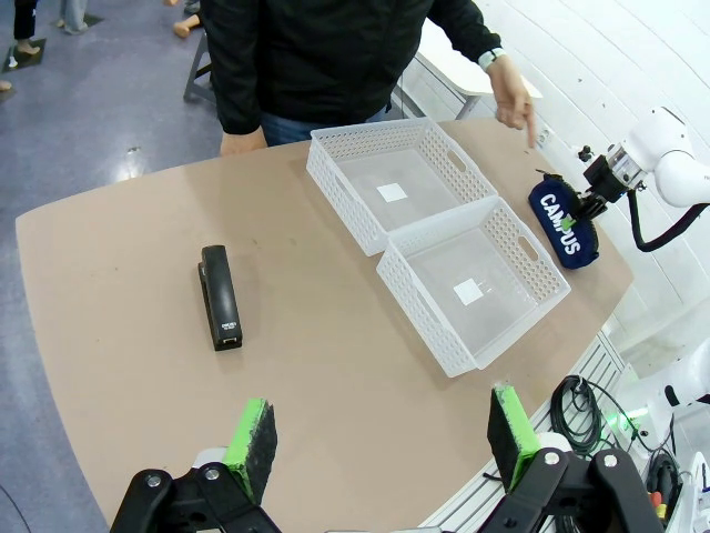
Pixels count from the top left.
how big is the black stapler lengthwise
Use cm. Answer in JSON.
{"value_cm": 12.1}
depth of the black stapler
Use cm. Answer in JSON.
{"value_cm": 42.1}
